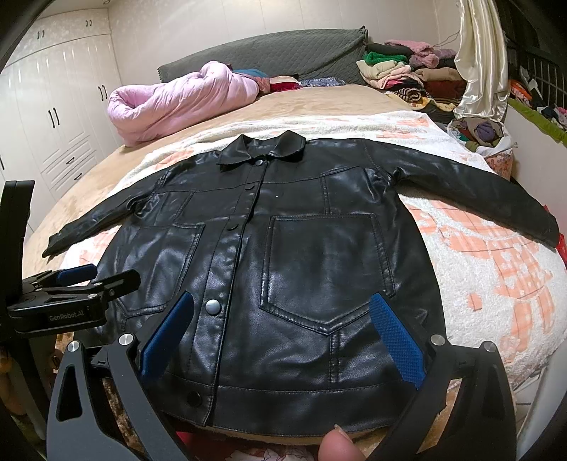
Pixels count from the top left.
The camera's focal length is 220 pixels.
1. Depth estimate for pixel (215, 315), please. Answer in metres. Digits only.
0.191
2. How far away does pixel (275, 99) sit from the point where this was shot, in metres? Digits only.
1.156
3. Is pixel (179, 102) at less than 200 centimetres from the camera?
Yep.
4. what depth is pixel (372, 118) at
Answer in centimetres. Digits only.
62.6
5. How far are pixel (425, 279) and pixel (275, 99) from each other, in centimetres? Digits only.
132.3
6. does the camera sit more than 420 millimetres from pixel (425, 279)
Nope.
